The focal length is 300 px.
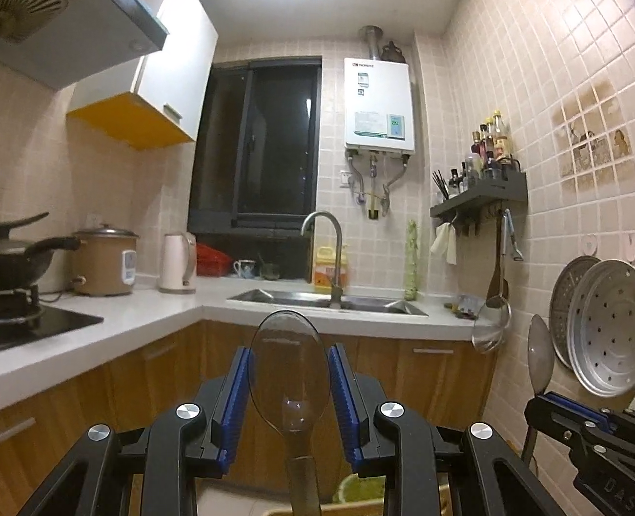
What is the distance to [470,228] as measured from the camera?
3.911ft

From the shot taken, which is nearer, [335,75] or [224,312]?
[224,312]

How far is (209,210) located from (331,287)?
82.7 cm

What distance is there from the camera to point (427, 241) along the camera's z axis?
138.2 cm

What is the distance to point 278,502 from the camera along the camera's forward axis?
92.8 cm

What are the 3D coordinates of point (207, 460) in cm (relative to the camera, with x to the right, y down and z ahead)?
(-2.7, 5.1, 5.9)

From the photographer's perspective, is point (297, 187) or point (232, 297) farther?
point (297, 187)

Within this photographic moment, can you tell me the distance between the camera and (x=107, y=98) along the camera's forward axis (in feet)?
2.437

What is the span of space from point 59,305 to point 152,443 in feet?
2.922

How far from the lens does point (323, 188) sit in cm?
150.6

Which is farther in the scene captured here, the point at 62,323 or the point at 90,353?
the point at 62,323

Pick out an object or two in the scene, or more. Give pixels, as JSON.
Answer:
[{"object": "white worktop", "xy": [155, 314]}, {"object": "clear plastic spoon", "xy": [291, 372]}]

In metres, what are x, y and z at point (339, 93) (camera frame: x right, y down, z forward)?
(0.137, -0.916, 1.498)

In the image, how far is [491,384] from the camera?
0.882 meters

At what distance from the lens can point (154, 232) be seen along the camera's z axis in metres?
1.281

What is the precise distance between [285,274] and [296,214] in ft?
1.057

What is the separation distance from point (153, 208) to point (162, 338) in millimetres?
836

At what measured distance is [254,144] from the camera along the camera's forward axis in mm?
1593
